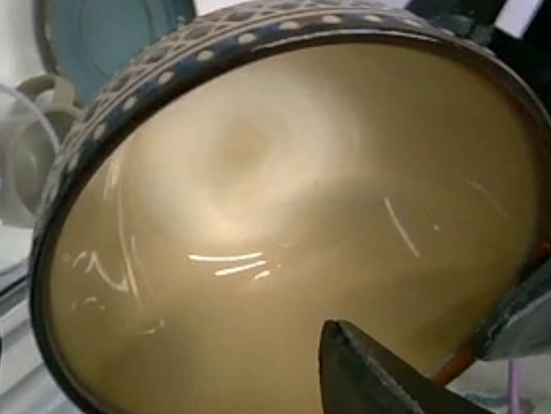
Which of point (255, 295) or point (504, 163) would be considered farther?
point (255, 295)

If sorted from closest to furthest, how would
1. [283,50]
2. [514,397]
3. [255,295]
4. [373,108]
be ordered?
[283,50] < [373,108] < [255,295] < [514,397]

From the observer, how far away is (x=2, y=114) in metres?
0.340

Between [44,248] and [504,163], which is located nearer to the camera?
[44,248]

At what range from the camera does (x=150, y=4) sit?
510 mm

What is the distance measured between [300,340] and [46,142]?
22.3 cm

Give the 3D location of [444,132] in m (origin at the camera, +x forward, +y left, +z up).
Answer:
(0.168, -0.035, 0.016)

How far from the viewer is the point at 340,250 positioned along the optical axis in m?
0.193

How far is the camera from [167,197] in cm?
17.5

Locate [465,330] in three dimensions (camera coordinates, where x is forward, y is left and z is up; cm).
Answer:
(18.6, -4.4, -2.9)

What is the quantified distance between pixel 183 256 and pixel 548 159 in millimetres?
83

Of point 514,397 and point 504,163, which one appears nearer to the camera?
point 504,163

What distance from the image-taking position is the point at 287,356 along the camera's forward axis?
195 millimetres

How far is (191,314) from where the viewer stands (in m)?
0.187

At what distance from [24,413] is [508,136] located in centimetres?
34.8

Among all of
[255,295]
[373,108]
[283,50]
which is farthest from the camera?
[255,295]

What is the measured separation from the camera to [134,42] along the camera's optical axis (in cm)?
49.9

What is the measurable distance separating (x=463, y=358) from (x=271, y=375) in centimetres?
4.6

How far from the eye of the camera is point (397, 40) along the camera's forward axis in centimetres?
14.0

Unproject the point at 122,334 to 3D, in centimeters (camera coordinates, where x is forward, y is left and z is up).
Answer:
(17.3, 3.5, -2.9)

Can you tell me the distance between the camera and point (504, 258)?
0.182m

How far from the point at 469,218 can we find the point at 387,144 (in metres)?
0.027

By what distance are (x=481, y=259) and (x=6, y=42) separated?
0.323m
